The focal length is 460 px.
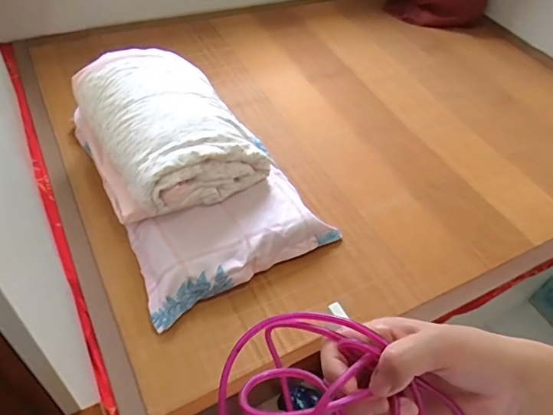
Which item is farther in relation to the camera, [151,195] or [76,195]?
[76,195]

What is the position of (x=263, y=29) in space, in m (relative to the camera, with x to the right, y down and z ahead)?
(-0.058, -0.770, 1.980)

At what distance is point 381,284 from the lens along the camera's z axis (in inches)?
44.67

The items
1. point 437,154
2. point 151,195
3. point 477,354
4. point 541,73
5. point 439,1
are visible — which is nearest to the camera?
point 477,354

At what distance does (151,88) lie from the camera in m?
1.143

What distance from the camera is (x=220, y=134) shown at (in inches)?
42.97

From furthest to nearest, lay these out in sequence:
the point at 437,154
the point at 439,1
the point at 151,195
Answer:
the point at 439,1
the point at 437,154
the point at 151,195

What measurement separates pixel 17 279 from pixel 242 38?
1.324 meters

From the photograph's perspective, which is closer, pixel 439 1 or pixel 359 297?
pixel 359 297

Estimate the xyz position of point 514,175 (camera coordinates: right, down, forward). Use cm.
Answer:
(77.6, -10.4, 149.5)

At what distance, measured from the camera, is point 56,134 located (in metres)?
1.415

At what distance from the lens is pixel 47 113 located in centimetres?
149.6

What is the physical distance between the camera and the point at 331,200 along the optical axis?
1327 millimetres

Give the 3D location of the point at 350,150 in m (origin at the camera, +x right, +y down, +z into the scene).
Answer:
(0.237, -0.183, 1.471)

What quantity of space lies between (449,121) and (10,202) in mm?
1400

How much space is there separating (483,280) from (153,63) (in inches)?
41.33

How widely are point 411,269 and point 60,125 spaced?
45.09 inches

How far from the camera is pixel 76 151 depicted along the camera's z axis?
1.363m

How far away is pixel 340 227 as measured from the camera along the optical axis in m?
1.248

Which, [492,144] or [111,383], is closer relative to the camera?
[111,383]

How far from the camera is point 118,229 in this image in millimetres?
1174

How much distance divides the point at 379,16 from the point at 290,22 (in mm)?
532

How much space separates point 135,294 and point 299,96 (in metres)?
0.981
